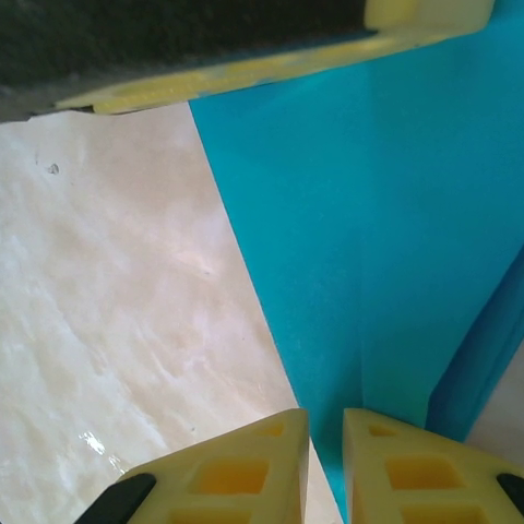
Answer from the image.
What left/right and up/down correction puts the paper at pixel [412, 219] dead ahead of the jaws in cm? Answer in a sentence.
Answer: 1.6 cm right and 4.5 cm up should do it.
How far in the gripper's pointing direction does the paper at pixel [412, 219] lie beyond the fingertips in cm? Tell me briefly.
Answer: Still 0.8 cm.
